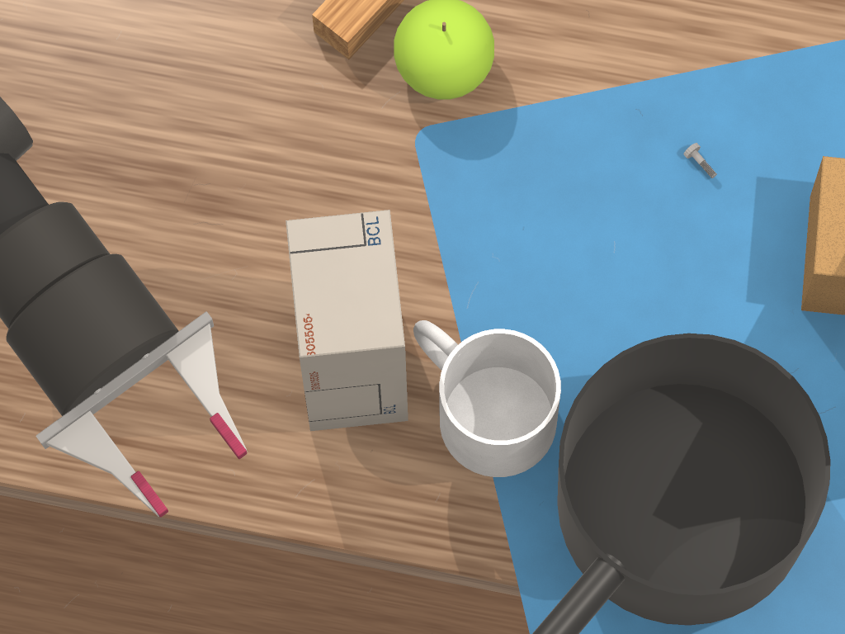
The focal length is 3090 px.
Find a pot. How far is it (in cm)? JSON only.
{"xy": [686, 482], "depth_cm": 201.8}
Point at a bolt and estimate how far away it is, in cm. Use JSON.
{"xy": [699, 158], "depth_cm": 208.5}
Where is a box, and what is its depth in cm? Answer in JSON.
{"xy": [348, 319], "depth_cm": 188.9}
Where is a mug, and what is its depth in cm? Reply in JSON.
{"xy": [494, 398], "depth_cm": 203.7}
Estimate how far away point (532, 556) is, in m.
2.008
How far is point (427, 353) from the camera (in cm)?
202.6
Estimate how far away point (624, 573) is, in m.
1.906
